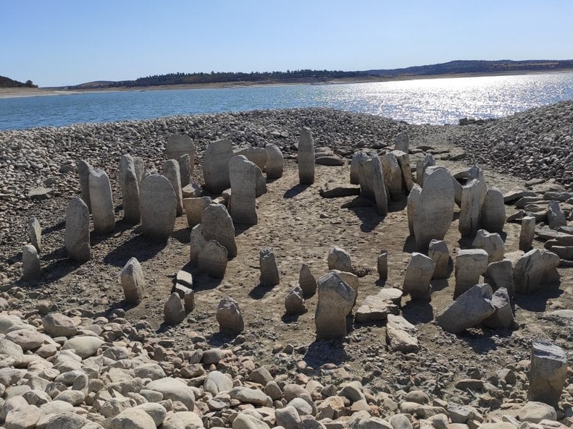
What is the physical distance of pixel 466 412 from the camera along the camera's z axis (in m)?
4.16

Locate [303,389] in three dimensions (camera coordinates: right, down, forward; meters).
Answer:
(0.15, 1.48, 4.61)

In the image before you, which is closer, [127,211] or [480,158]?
[127,211]

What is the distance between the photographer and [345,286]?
5.61 m

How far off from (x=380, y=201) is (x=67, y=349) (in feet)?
20.6

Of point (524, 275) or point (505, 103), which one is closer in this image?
point (524, 275)

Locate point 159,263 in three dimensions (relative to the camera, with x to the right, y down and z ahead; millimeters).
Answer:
(-1884, 728, 8108)

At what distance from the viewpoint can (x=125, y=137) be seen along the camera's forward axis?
17.3 metres

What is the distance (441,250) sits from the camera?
6947 mm

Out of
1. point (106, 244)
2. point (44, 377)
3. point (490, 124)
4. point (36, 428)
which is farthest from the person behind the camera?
point (490, 124)

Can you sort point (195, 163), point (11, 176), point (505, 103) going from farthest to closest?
point (505, 103), point (195, 163), point (11, 176)

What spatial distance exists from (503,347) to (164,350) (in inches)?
131

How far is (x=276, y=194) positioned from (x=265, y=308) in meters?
5.65

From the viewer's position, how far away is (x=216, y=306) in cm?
658

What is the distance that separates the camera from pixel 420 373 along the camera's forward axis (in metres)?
4.87

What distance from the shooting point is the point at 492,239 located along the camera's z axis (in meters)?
7.04

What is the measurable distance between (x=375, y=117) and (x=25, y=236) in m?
18.0

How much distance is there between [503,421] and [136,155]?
539 inches

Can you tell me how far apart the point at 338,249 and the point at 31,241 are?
5.10 metres

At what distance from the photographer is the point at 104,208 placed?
9207mm

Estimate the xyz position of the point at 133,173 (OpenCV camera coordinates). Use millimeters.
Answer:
(-2750, -730, 9875)

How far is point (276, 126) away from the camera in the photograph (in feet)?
66.0

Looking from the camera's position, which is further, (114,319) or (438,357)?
(114,319)
